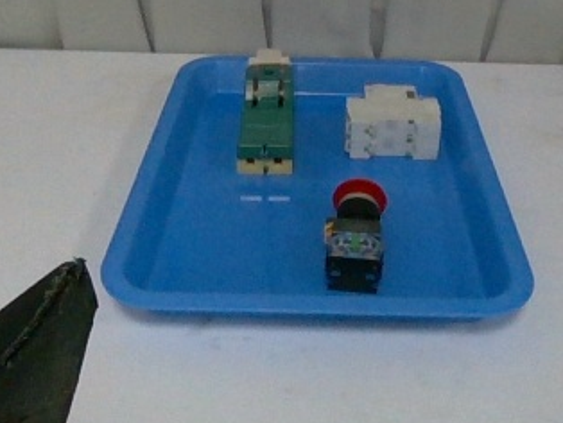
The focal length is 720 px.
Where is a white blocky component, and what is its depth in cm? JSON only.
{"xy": [389, 120], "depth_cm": 57.6}
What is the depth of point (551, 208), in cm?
54.7
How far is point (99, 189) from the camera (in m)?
0.553
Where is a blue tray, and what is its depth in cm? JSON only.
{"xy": [210, 241], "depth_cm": 50.2}
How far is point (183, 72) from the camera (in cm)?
65.4
